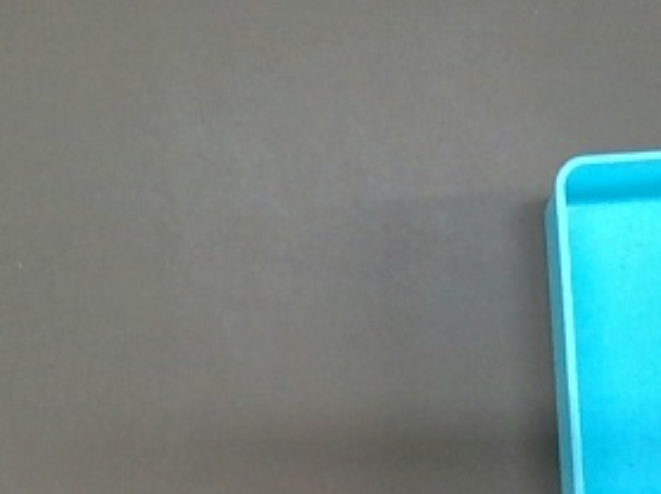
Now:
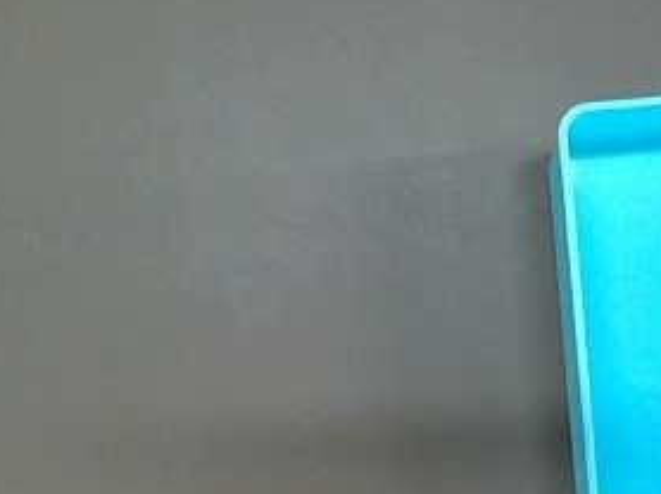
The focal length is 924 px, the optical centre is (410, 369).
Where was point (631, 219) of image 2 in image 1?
[625, 266]
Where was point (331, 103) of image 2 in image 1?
[330, 143]
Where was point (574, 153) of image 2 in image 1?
[570, 200]
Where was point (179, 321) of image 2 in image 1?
[172, 356]
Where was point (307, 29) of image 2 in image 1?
[308, 69]
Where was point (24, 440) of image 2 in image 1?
[13, 471]
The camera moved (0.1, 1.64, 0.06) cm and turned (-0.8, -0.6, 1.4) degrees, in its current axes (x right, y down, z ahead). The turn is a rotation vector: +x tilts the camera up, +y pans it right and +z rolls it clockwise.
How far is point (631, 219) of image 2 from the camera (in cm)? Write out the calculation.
Match in image 1: (625, 266)
Lens distortion: small
Corrected for the turn = (625, 266) rotated by (0.8, 0.6, -1.4) degrees = (633, 247)
Parallax in y = 247 - 219 = 28 px
Pixels from centre = 247 - 369 = -122 px
Depth = (focal length * move down - pixels from centre * move ahead) / parallax = (924 * 1.64 - (-122) * 0.06) / 28 = (1515.36 - (-7.32)) / 28 = 1522.68 / 28 = 54.4 cm
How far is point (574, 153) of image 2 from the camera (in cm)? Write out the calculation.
Match in image 1: (570, 200)
Lens distortion: small
Corrected for the turn = (570, 200) rotated by (0.8, 0.6, -1.4) degrees = (576, 182)
Parallax in y = 182 - 153 = 29 px
Pixels from centre = 182 - 369 = -187 px
Depth = (focal length * move down - pixels from centre * move ahead) / parallax = (924 * 1.64 - (-187) * 0.06) / 29 = (1515.36 - (-11.22)) / 29 = 1526.58 / 29 = 52.6 cm
